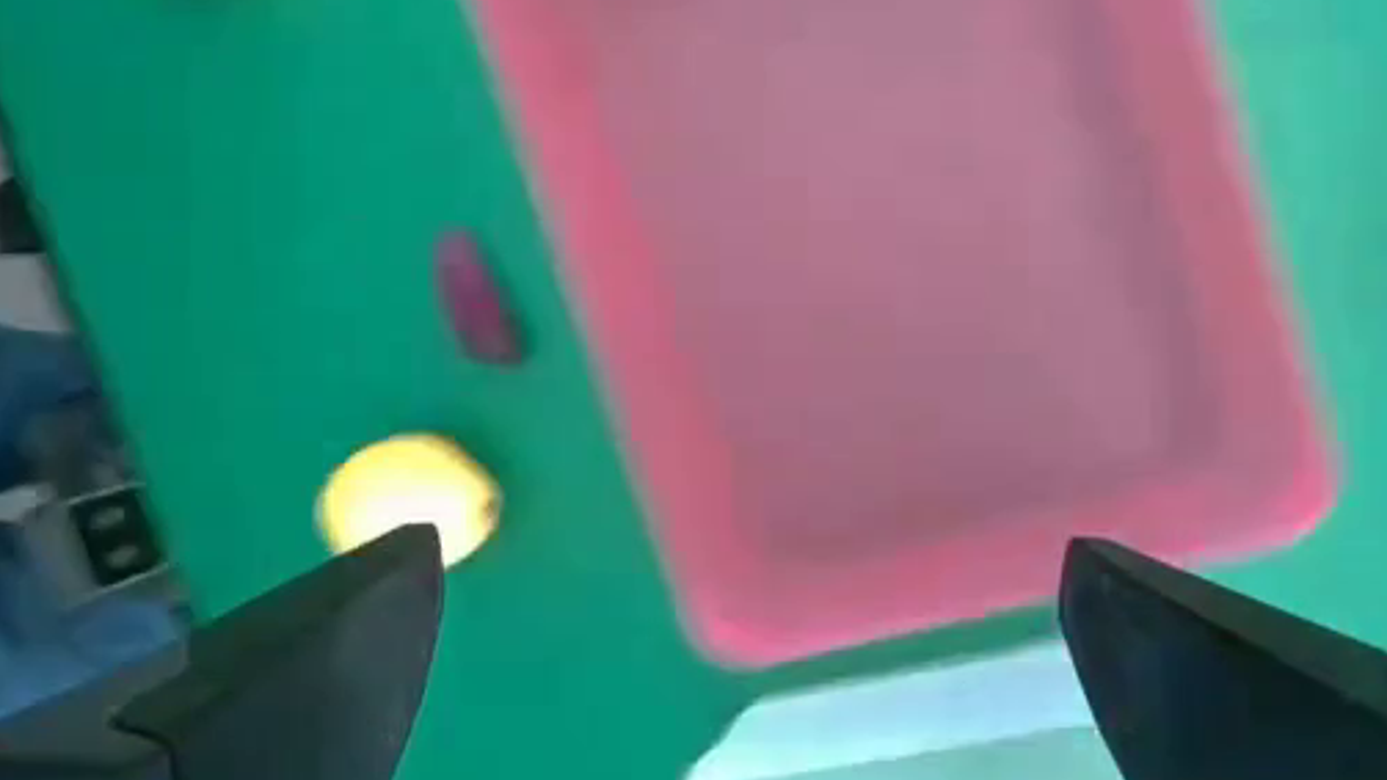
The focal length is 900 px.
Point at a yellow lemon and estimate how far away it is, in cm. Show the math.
Location: (409, 480)
Opposite edges: (326, 486), (501, 509)
Apparent size = sqrt((501 - 326)**2 + (509 - 486)**2) = 177 px
Physical size ~ 6.7 cm
Depth = focal length * physical size / apparent size = 900 * 6.7 / 177 = 34.1 cm
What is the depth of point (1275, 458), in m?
0.255
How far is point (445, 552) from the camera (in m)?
0.337
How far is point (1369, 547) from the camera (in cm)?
29.5
